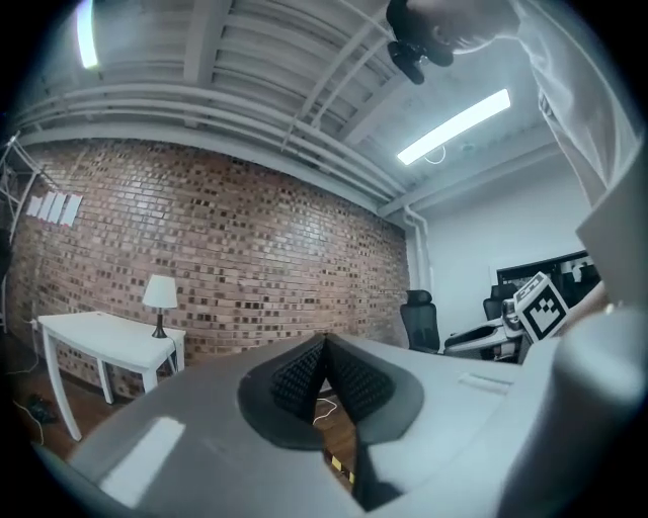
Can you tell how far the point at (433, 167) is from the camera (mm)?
1843 mm
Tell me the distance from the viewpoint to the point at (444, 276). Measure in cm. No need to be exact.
192 cm
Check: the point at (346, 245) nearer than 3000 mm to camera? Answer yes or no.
yes
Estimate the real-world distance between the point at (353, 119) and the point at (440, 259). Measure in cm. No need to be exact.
224 cm
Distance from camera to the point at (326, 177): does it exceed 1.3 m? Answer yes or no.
yes
